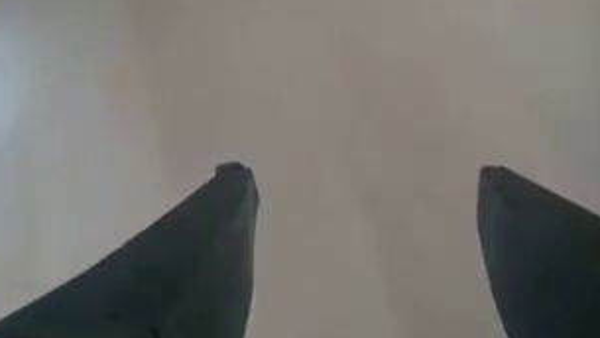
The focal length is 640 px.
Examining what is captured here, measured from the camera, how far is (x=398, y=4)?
0.564ft

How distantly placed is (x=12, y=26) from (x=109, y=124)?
70mm

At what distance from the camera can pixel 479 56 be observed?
0.520ft

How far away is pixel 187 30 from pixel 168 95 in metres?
0.022

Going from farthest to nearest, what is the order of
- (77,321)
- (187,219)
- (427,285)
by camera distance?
(427,285), (187,219), (77,321)

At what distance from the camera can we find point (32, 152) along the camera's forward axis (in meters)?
0.215

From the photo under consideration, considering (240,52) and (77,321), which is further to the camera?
(240,52)

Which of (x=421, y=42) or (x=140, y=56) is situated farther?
(x=140, y=56)

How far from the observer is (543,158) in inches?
5.75

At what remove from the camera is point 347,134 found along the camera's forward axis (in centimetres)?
16.9

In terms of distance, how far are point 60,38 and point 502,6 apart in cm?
15.2

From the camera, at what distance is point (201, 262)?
0.243 feet

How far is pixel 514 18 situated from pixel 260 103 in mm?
72

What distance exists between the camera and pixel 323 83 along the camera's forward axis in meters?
0.175

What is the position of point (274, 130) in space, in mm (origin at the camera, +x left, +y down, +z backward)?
(7, -11, -178)

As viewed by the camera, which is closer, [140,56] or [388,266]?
[388,266]

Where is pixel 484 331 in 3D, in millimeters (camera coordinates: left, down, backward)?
(-40, 35, -143)

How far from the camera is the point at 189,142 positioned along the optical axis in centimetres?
18.9

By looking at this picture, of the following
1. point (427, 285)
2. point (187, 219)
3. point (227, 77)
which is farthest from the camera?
point (227, 77)

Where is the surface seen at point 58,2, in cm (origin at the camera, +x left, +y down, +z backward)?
(8.8, -6.1, -23.1)

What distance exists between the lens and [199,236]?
80mm

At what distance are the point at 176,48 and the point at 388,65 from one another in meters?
0.071

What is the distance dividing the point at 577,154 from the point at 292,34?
8.4 centimetres
